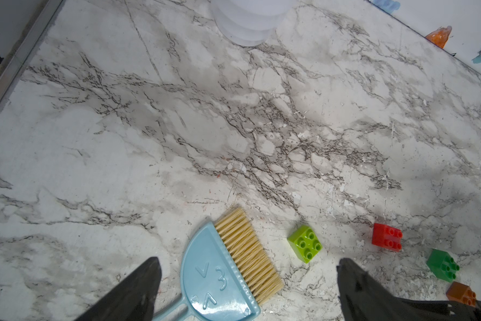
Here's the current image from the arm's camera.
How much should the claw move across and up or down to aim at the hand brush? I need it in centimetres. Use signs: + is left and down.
[+2.1, +12.9]
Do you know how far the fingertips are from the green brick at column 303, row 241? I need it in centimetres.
16.3
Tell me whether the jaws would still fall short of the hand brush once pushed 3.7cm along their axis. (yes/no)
yes
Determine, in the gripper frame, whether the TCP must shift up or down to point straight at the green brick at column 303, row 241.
down
